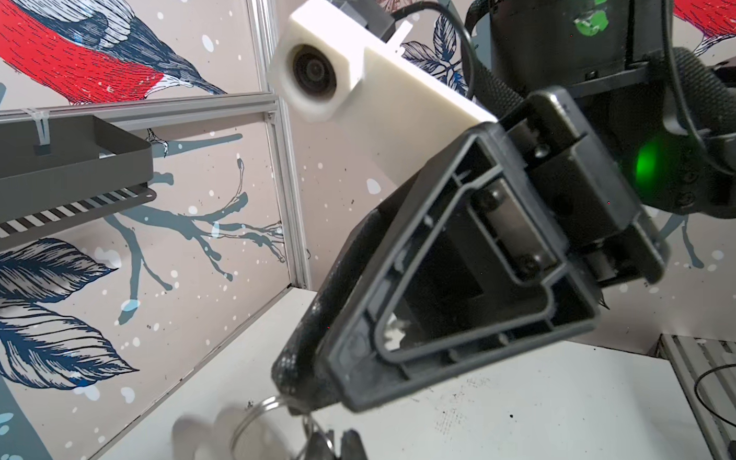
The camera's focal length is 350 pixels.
- depth of point <586, 196>
Round it.
- 12 cm or so.
- how far is it point <270, 32> to point <87, 213>
Round it.
- About 54 cm, straight-line.
- Now determine: point <564, 102> or point <270, 32>, which is farther from the camera?
- Looks like point <270, 32>.
